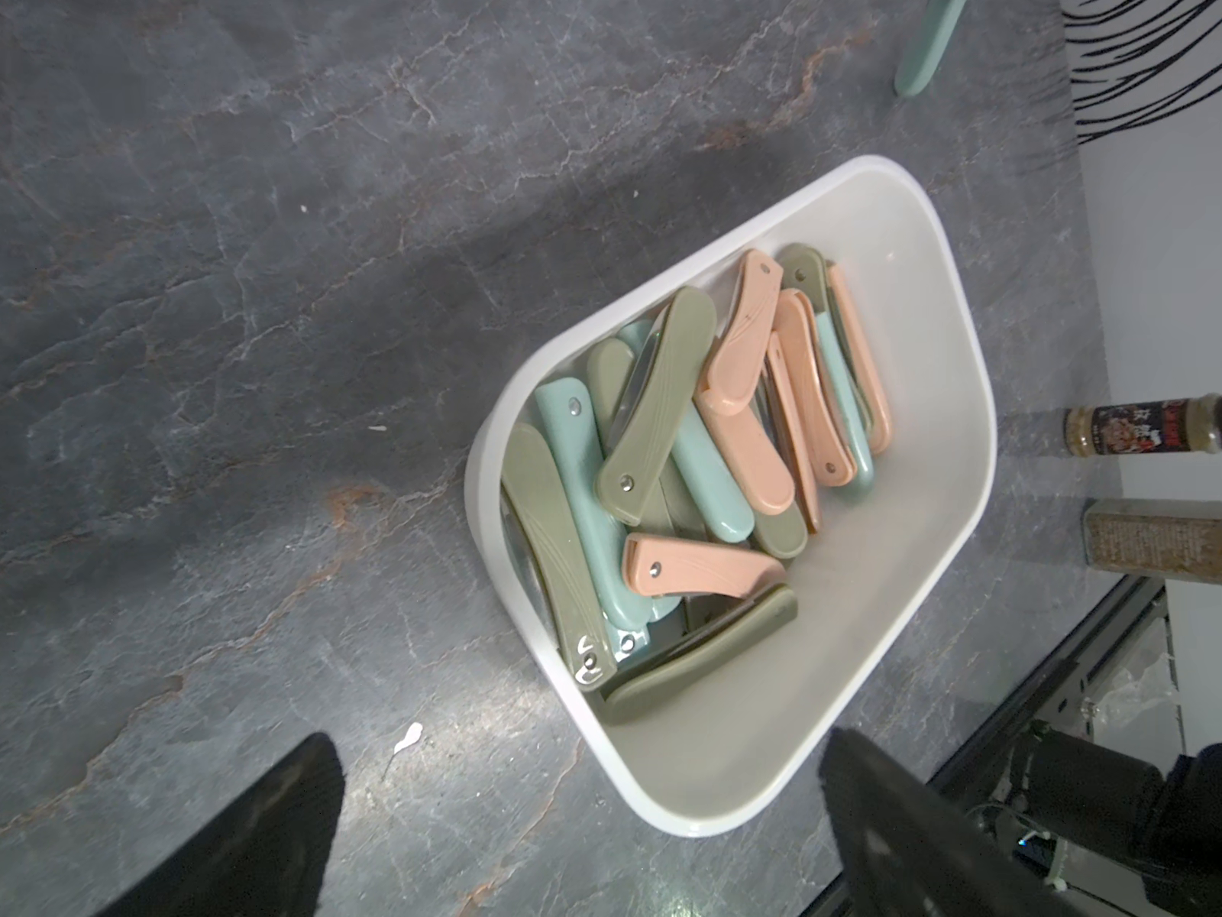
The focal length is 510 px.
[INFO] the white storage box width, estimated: 6.4 inches
